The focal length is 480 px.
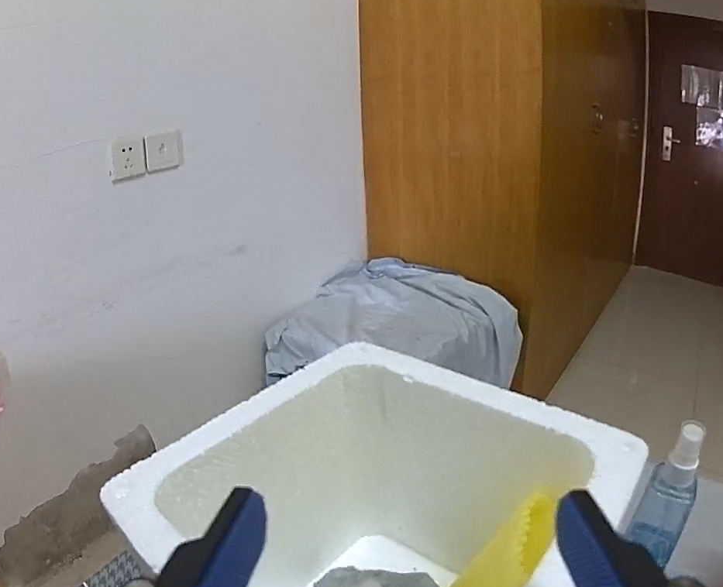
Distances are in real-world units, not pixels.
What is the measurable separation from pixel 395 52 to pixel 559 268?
34.70 inches

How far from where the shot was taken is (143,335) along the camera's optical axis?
3.358 ft

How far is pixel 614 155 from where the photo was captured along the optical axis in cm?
203.7

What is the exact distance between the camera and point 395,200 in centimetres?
150.6

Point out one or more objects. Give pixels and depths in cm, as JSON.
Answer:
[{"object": "wooden wardrobe", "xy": [449, 114], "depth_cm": 129.1}, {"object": "yellow cloth", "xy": [499, 578], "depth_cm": 17.2}, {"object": "white foam box", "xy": [224, 462], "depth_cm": 20.4}, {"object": "blue spray bottle", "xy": [669, 501], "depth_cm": 23.2}]

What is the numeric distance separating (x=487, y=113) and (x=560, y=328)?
89.0cm

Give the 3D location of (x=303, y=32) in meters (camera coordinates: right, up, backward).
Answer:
(-0.180, 0.753, -1.207)

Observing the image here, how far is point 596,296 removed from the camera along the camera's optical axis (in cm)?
219.8

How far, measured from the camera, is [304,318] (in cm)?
131.6

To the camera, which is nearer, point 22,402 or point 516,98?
point 22,402

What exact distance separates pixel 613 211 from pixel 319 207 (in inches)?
65.03

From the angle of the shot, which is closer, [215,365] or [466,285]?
[215,365]

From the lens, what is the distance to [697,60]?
2.488 meters

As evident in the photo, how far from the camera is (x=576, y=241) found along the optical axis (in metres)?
1.648

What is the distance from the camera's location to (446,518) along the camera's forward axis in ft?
0.835

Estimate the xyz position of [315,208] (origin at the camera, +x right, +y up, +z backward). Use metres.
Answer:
(-0.138, 0.255, -1.406)

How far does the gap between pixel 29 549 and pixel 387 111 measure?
5.086ft

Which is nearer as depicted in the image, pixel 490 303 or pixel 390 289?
pixel 490 303
